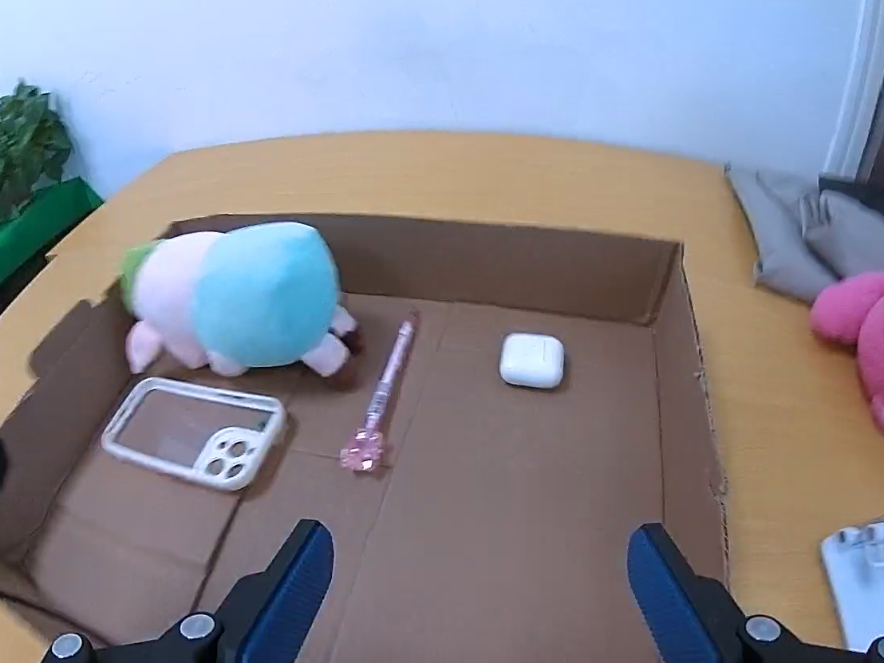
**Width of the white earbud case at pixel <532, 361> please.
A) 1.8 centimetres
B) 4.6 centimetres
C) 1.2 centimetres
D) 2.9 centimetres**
B)

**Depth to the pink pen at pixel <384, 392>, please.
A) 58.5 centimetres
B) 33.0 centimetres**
B)

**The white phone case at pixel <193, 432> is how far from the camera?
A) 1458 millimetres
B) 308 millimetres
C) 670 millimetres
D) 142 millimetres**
B)

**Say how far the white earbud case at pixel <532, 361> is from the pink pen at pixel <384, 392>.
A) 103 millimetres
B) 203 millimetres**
A)

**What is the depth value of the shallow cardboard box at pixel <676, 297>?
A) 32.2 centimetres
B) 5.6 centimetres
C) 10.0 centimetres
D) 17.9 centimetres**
A)

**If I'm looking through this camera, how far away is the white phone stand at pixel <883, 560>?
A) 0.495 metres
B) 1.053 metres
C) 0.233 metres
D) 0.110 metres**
C)

